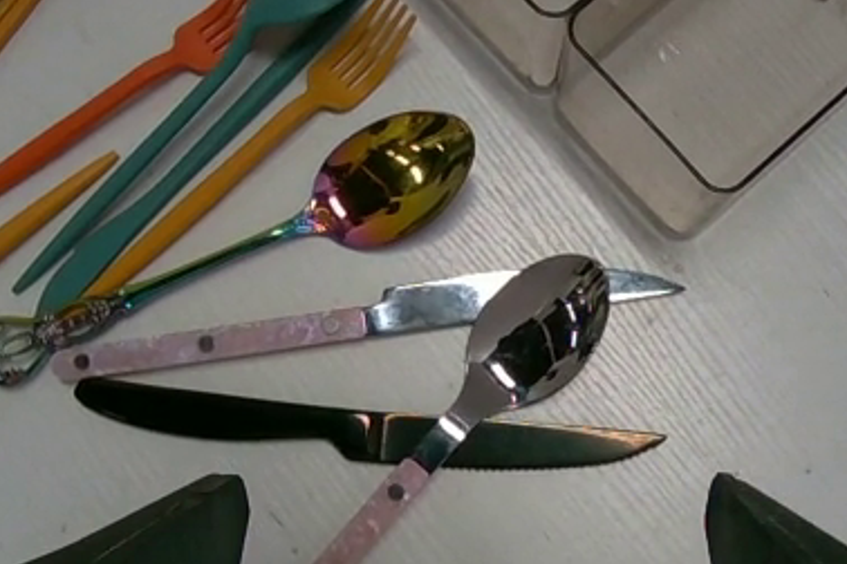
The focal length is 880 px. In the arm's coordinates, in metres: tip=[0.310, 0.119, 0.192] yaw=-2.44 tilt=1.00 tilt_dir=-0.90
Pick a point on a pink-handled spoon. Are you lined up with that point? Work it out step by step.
Pink-handled spoon: pixel (532, 332)
Where the gripper would land if lowered straight down: (476, 501)
Gap right in the image ≈ 0.019 m
Gap up in the image ≈ 0.060 m
Image right, in the arm's axes = (cos(yaw), sin(yaw)) = (cos(-2.44), sin(-2.44)) = (-0.764, -0.645)
Image up, in the arm's axes = (-sin(yaw), cos(yaw)) = (0.645, -0.764)
Move = gap right × image right + gap up × image up = 0.019 × (-0.764, -0.645) + 0.060 × (0.645, -0.764) = (0.024, -0.058) m
Target = tip + move = (0.310, 0.119) + (0.024, -0.058) = (0.334, 0.061) m
Distance to move = √(0.024² + (-0.058)²) = 0.063 m
Lined up (within 0.02 m)? 0.063 ≥ 0.02, so no
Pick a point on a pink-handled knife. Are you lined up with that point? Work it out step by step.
Pink-handled knife: pixel (310, 330)
Where the gripper would land if lowered straight down: (476, 501)
Gap right in the image ≈ -0.062 m
Gap up in the image ≈ 0.063 m
Image right, in the arm's axes = (cos(yaw), sin(yaw)) = (cos(-2.44), sin(-2.44)) = (-0.764, -0.645)
Image up, in the arm's axes = (-sin(yaw), cos(yaw)) = (0.645, -0.764)
Move = gap right × image right + gap up × image up = -0.062 × (-0.764, -0.645) + 0.063 × (0.645, -0.764) = (0.088, -0.008) m
Target = tip + move = (0.310, 0.119) + (0.088, -0.008) = (0.398, 0.111) m
Distance to move = √(0.088² + (-0.008)²) = 0.088 m
Lined up (within 0.02 m)? 0.088 ≥ 0.02, so no
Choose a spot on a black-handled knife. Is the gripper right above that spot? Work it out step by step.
Black-handled knife: pixel (310, 424)
Where the gripper would land if lowered straight down: (476, 501)
Gap right in the image ≈ -0.061 m
Gap up in the image ≈ 0.028 m
Image right, in the arm's axes = (cos(yaw), sin(yaw)) = (cos(-2.44), sin(-2.44)) = (-0.764, -0.645)
Image up, in the arm's axes = (-sin(yaw), cos(yaw)) = (0.645, -0.764)
Move = gap right × image right + gap up × image up = -0.061 × (-0.764, -0.645) + 0.028 × (0.645, -0.764) = (0.065, 0.018) m
Target = tip + move = (0.310, 0.119) + (0.065, 0.018) = (0.375, 0.137) m
Distance to move = √(0.065² + 0.018²) = 0.067 m
Lined up (within 0.02 m)? 0.067 ≥ 0.02, so no
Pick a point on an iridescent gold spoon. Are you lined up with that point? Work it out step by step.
Iridescent gold spoon: pixel (386, 166)
Where the gripper would land if lowered straight down: (476, 501)
Gap right in the image ≈ -0.033 m
Gap up in the image ≈ 0.117 m
Image right, in the arm's axes = (cos(yaw), sin(yaw)) = (cos(-2.44), sin(-2.44)) = (-0.764, -0.645)
Image up, in the arm's axes = (-sin(yaw), cos(yaw)) = (0.645, -0.764)
Move = gap right × image right + gap up × image up = -0.033 × (-0.764, -0.645) + 0.117 × (0.645, -0.764) = (0.101, -0.068) m
Target = tip + move = (0.310, 0.119) + (0.101, -0.068) = (0.411, 0.051) m
Distance to move = √(0.101² + (-0.068)²) = 0.122 m
Lined up (within 0.02 m)? 0.122 ≥ 0.02, so no
